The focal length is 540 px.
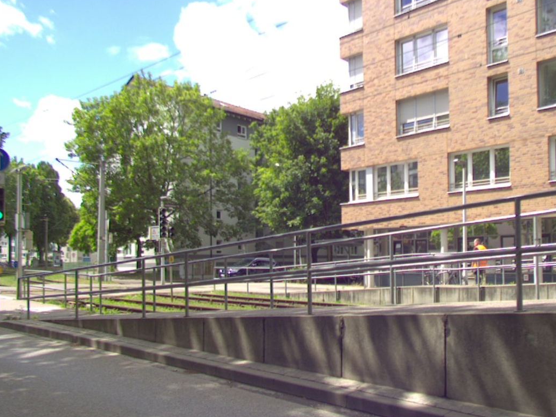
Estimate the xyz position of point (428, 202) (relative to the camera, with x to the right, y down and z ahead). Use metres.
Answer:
(6.61, -0.27, 23.09)

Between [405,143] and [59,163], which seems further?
[59,163]

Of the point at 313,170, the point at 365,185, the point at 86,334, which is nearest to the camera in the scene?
the point at 86,334

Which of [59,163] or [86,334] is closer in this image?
[86,334]

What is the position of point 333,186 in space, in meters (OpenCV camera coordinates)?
(3.02, -1.14, 29.10)

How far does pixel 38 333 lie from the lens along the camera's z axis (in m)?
10.0

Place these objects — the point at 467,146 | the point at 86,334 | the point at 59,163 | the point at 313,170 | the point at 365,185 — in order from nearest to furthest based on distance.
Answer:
the point at 86,334 → the point at 467,146 → the point at 365,185 → the point at 313,170 → the point at 59,163

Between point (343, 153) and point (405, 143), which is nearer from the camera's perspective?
point (405, 143)

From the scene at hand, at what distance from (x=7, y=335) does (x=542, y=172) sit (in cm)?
1789

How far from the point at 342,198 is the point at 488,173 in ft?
32.4

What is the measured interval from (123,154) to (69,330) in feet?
89.7

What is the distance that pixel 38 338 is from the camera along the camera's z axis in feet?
33.0

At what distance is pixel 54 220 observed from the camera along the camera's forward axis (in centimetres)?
7942

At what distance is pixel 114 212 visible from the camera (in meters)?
40.2

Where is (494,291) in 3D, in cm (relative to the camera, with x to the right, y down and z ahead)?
(560, 208, 1336)

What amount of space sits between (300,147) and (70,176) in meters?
17.4

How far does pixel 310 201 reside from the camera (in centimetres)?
2913

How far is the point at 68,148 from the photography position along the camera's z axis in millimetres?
39887

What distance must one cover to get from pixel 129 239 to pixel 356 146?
2487 cm

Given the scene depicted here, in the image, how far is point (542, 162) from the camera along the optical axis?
769 inches

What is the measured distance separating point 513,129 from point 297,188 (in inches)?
488

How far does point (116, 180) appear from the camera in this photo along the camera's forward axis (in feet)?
120

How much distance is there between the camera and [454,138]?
73.4 feet
